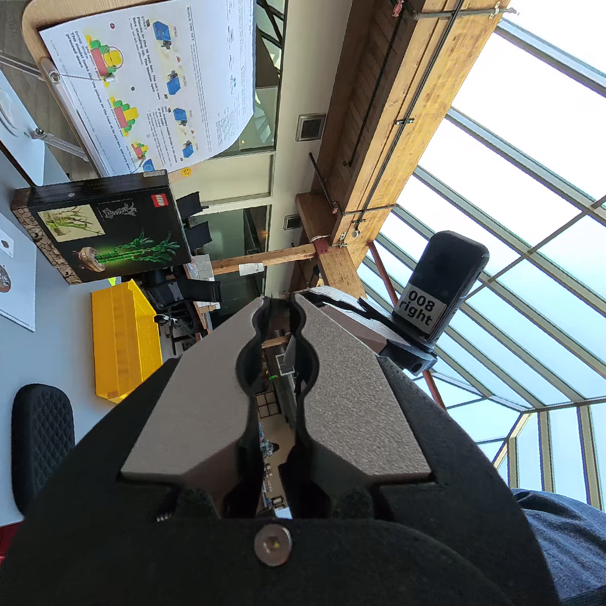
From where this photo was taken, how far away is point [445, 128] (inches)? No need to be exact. 170
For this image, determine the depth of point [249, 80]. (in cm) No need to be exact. 78
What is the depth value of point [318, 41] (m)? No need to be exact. 4.10
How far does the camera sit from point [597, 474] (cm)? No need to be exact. 473
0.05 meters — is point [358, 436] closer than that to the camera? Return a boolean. False
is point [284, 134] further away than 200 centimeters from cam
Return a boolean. True
